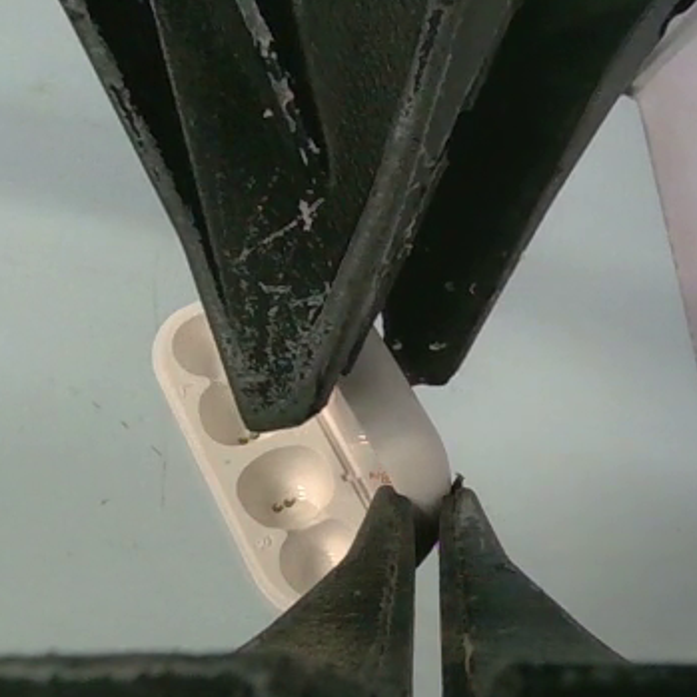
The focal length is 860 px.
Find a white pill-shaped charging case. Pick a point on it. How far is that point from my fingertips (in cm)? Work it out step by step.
Where the fingertips would meet: pixel (429, 508), depth ~ 14.9 cm
White pill-shaped charging case: pixel (298, 476), depth ~ 14.8 cm
Ahead = object depth - fingertip depth = 14.8 - 14.9 = -0.1 cm
Right of the fingertips ~ -2.3 cm
Down from the fingertips ~ -0.6 cm
Straight-line distance = sqrt(ahead**2 + right**2 + down**2) = sqrt((-0.1)**2 + (-2.3)**2 + (-0.6)**2) = 2.4 cm
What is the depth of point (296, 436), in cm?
14.7
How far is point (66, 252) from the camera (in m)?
0.421
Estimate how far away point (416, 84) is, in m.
0.100
